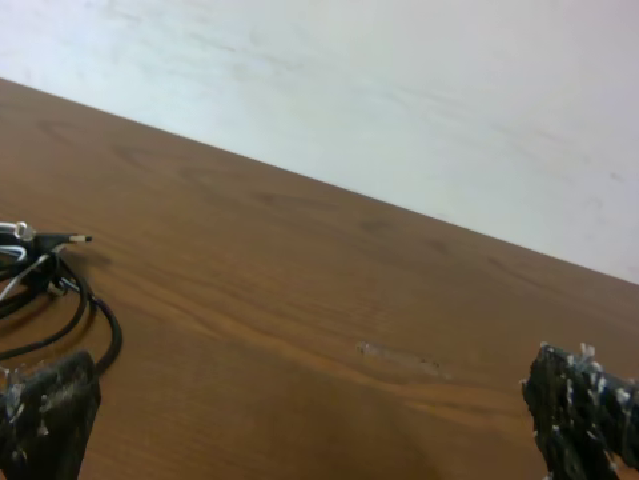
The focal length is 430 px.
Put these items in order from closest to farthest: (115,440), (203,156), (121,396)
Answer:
(115,440) < (121,396) < (203,156)

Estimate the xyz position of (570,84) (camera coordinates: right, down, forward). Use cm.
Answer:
(29.7, -18.4, 51.8)

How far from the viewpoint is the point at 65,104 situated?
2.032 ft

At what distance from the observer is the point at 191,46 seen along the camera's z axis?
573 millimetres

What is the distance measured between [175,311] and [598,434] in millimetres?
306

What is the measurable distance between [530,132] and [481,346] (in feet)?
0.984

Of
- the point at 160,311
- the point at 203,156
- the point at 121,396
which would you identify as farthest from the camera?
the point at 203,156

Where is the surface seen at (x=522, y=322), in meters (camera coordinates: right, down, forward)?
(0.209, 0.085, 0.452)

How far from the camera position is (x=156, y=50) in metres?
0.583

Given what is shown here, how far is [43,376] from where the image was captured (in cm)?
7.7

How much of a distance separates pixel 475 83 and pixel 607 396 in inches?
20.75

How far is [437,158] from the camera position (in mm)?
585

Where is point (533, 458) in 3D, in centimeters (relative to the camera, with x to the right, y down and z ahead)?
(15.1, 15.4, 30.9)

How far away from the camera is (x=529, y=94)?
53.0 cm

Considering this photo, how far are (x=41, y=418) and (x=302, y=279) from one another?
344 mm

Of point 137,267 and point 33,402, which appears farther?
point 137,267

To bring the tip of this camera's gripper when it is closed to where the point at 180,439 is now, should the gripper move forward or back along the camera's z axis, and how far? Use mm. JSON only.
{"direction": "forward", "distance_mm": 156}

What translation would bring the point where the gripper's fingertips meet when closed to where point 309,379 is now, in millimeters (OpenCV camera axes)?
(-4, 67, 220)

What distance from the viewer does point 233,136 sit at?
0.621 metres

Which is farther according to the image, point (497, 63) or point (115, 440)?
point (497, 63)

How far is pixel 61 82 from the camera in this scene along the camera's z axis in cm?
62.9

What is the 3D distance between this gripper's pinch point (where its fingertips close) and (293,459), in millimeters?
193

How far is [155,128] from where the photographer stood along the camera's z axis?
62.7cm

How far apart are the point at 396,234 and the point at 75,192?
1.204 ft

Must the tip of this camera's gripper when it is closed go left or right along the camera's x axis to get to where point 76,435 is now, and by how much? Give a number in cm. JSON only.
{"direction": "left", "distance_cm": 4.5}

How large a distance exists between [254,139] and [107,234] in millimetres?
284

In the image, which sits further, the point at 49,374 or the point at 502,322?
the point at 502,322
